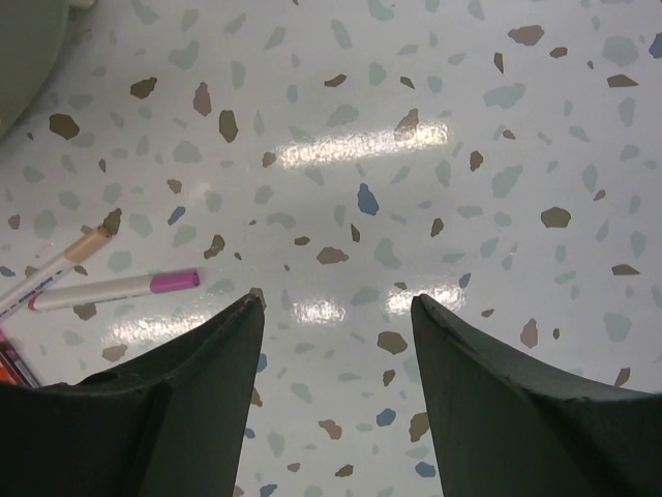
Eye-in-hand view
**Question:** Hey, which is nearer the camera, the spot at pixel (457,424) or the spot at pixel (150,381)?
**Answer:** the spot at pixel (150,381)

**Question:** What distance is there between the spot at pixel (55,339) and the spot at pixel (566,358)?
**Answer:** about 36.9 cm

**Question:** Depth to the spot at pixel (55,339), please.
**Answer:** about 29.8 cm

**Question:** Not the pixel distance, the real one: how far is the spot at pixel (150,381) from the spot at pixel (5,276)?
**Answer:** about 30.4 cm

